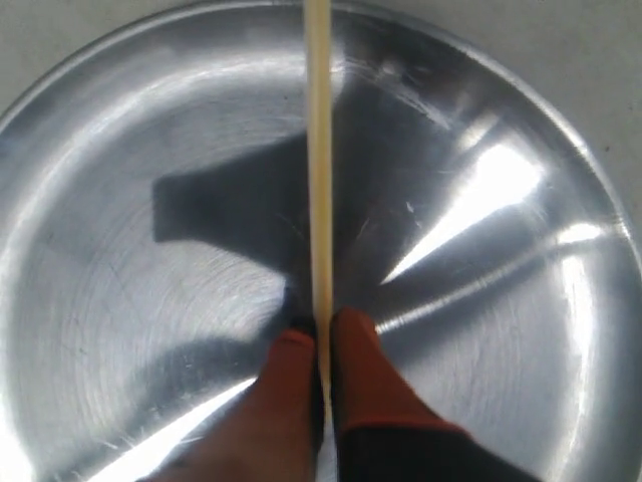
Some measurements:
Operator: Find the real distance, not the image one, between the surface at [380, 429] and the surface at [358, 25].
Robot: about 12.0 cm
Operator: What is the depth value of the surface at [213, 328]?
Robot: about 16.5 cm
Operator: Give me the range from the camera to the surface at [380, 429].
Robot: about 7.1 cm
Operator: How far does the camera sit from the surface at [255, 195]?
Robot: about 16.0 cm
Operator: What's the distance to the surface at [358, 25] from the camera position?
Robot: about 15.1 cm
Operator: please estimate depth for the surface at [484, 153]
Robot: about 16.1 cm
